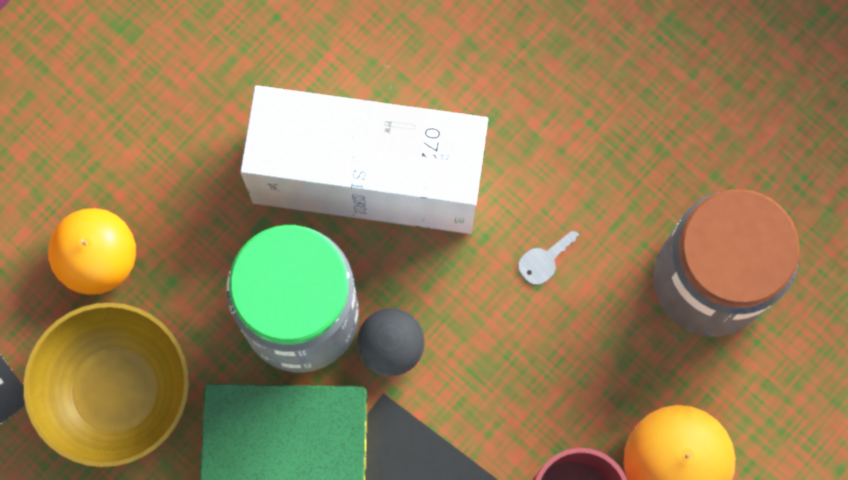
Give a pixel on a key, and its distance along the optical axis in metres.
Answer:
(543, 261), 1.333 metres

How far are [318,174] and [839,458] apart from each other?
0.43 m

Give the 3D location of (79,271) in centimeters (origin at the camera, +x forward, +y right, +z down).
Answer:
(128.1, -24.2, 2.2)

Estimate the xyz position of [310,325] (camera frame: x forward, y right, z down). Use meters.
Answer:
(1.188, -0.074, 0.056)

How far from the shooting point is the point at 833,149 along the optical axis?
4.441ft

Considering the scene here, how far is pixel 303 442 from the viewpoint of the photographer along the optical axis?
1.28 metres

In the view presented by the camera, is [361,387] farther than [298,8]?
No

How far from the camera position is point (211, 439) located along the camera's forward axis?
1282mm

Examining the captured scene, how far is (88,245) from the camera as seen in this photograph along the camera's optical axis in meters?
1.28

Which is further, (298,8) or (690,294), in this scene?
(298,8)

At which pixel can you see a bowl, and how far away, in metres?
[106,384], 1.313 metres

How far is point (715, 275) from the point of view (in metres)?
1.21

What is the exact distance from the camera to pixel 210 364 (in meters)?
1.32

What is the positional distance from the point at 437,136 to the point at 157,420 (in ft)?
0.94

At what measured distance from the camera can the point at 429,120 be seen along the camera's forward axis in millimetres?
1255

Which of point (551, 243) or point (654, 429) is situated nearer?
point (654, 429)

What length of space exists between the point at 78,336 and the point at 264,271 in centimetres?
18.7

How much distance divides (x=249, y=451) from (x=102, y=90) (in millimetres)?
296

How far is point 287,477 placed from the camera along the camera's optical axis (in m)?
1.28
